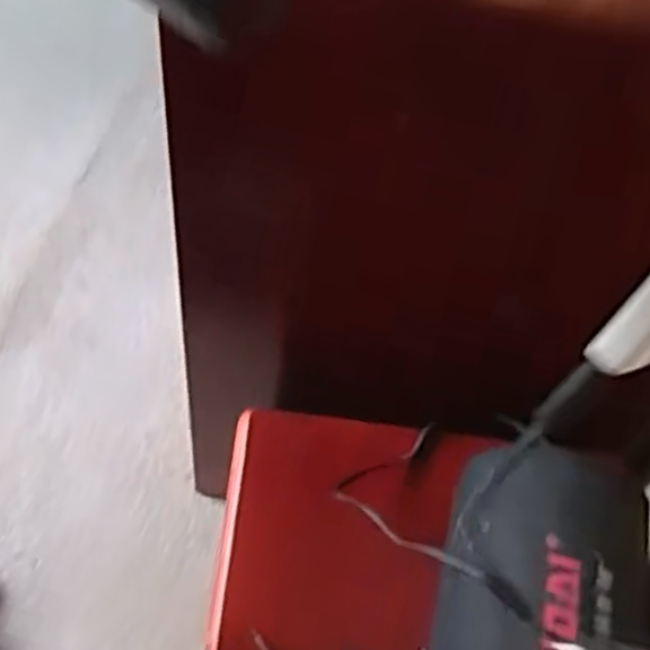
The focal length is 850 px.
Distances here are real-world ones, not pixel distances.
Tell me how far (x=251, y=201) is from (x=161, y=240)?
0.733 m

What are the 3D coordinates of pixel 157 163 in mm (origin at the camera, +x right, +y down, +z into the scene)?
(-337, -328, 1654)

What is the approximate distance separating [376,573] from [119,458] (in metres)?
0.660

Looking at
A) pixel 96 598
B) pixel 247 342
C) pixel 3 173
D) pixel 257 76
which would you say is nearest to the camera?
pixel 257 76

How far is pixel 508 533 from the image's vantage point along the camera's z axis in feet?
2.391

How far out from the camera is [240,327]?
0.947 m

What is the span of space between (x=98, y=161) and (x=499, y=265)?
1090 mm

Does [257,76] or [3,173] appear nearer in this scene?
[257,76]

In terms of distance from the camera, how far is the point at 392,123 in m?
0.795

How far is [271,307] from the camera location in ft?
3.037

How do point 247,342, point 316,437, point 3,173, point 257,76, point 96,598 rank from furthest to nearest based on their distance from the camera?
point 3,173
point 96,598
point 247,342
point 316,437
point 257,76

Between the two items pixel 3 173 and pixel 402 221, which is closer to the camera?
pixel 402 221

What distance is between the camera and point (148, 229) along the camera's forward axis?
157.2 centimetres

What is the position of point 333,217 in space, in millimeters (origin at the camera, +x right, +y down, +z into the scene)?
(6, -113, 870)

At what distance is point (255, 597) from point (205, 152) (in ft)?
1.367

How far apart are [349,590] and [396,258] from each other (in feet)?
1.049

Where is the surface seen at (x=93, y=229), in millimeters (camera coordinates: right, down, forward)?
(-456, -189, 1612)

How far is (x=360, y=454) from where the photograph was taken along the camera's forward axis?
0.844 m

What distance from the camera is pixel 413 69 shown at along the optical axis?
746 millimetres

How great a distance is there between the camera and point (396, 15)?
0.703 metres

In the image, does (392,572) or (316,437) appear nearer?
(392,572)

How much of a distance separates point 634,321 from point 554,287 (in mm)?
586

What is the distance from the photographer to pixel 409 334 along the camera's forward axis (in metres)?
0.918
